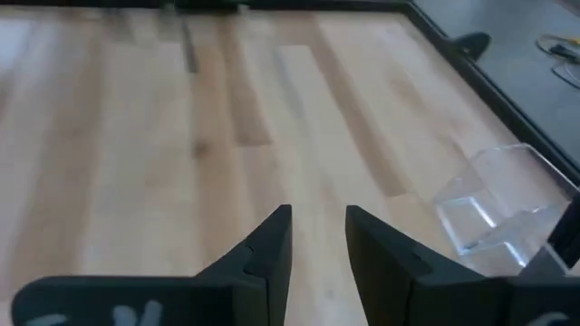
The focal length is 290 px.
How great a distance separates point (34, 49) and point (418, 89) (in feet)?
1.605

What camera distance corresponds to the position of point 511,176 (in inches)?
13.21

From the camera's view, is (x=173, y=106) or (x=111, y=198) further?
(x=173, y=106)

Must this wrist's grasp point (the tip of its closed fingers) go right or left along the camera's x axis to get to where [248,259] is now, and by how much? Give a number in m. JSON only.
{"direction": "left", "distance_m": 0.020}

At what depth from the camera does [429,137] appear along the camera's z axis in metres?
0.356

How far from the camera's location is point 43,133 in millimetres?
279

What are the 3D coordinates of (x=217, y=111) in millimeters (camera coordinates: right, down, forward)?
(-82, -59, 330)

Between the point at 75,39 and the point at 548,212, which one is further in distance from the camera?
the point at 75,39

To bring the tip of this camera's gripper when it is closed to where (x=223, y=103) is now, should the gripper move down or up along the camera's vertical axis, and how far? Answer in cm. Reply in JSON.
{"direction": "up", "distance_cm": 8.8}

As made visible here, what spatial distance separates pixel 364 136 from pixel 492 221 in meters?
0.155

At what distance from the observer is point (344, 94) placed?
0.380 m

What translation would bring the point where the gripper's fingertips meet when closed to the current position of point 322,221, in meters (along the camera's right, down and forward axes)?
(0.018, 0.033, 0.157)

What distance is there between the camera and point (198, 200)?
26.1 cm

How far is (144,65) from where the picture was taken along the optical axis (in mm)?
358

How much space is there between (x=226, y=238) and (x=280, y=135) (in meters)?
0.128

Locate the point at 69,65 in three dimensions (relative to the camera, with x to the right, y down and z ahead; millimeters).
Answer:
(-258, -115, 340)

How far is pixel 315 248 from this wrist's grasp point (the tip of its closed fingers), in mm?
151

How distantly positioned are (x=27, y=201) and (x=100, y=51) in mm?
214

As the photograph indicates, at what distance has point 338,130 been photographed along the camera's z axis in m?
0.338

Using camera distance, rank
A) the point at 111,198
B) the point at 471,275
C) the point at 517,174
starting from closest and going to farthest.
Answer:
the point at 471,275
the point at 111,198
the point at 517,174

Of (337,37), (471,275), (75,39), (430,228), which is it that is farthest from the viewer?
(337,37)

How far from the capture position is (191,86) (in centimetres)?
34.8

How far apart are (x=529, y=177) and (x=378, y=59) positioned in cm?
24.9

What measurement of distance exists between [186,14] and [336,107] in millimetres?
276

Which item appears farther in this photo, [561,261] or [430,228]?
[430,228]

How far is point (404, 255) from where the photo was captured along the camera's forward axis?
0.221 feet

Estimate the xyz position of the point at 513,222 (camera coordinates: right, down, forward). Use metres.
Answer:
(0.227, 0.059, 0.297)
